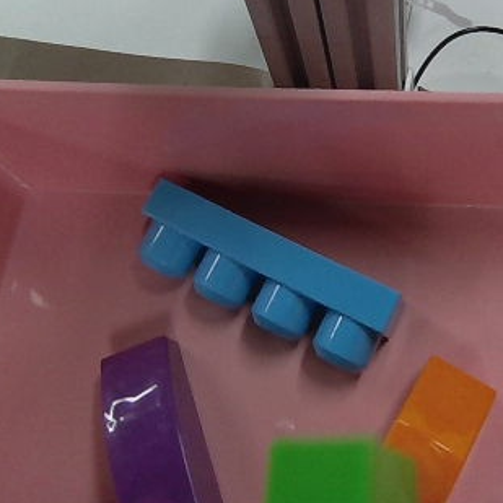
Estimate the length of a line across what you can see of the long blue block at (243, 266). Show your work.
True span ≈ 12.1 cm
Edge pixels: (152, 221), (382, 336)
Span in pixels = √((382 - 152)² + (336 - 221)²) = 257 px
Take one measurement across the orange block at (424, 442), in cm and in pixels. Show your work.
True span ≈ 3.1 cm
Edge pixels: (393, 427), (464, 462)
Span in pixels = √((464 - 393)² + (462 - 427)²) = 79 px
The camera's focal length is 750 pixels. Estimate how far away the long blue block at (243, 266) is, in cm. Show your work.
Depth = focal length × true span / span in pixels = 750 × 12.1 / 257 = 35.3 cm
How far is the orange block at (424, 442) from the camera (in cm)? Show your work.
Depth = focal length × true span / span in pixels = 750 × 3.1 / 79 = 29.4 cm
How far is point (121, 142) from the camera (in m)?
0.342
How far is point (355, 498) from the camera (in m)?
0.158
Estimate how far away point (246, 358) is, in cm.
35.3
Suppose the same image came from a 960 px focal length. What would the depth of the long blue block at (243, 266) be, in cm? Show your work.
Depth = focal length × true span / span in pixels = 960 × 12.1 / 257 = 45.2 cm
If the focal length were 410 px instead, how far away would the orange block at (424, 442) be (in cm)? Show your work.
Depth = focal length × true span / span in pixels = 410 × 3.1 / 79 = 16.1 cm
